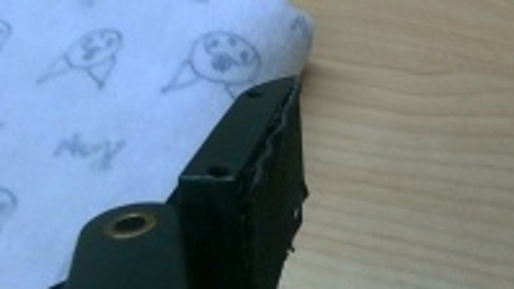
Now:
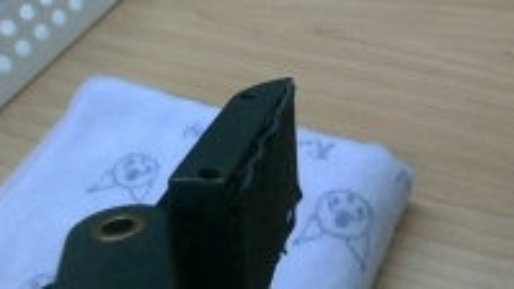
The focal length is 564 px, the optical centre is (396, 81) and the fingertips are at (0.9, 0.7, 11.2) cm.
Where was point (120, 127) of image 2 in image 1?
out of view
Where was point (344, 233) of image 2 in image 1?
[224, 78]
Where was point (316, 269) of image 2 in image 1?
[186, 117]
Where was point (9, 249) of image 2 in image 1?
out of view
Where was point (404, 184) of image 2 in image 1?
[301, 32]
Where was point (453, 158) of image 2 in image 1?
[365, 19]
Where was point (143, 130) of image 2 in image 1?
out of view
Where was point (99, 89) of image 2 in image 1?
out of view
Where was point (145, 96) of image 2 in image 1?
out of view
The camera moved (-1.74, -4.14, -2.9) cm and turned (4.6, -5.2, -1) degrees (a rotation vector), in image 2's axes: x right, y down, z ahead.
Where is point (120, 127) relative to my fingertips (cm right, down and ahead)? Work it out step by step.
Match in image 1: out of view, so can't triangulate
Depth by eye ~ 25.7 cm
Right of the camera = (x - centre x) * depth / focal length = (120 - 396) * 25.7 / 564 = -12.6 cm
Down from the camera = (y - centre y) * depth / focal length = (127 - 81) * 25.7 / 564 = 2.1 cm
Offset = (right, down, depth) - fingertips = (-12.6, 2.1, 25.7) - (0.9, 0.7, 11.2) = (-13.5, 1.4, 14.5) cm
Between the fingers? no
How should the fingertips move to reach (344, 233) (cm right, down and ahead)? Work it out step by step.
Match in image 1: (224, 78)
Lens distortion: small
Corrected for the turn = (224, 78) rotated by (-4.6, 5.2, 1) degrees = (278, 120)
Shift in y = 120 - 233 = -113 px
Pixels from centre = 120 - 81 = 39 px
Depth = (focal length * move down - pixels from centre * move ahead) / shift = (564 * (-4.14) - 39 * (-2.9)) / (-113) = (-2334.96 - (-113.1)) / (-113) = -2221.86 / (-113) = 19.7 cm
Right of the camera = (x - centre x) * depth / focal length = (344 - 396) * 19.7 / 564 = -1.8 cm
Down from the camera = (y - centre y) * depth / focal length = (233 - 81) * 19.7 / 564 = 5.3 cm
Offset = (right, down, depth) - fingertips = (-1.8, 5.3, 19.7) - (0.9, 0.7, 11.2) = (-2.7, 4.6, 8.5) cm
Between the fingers? no
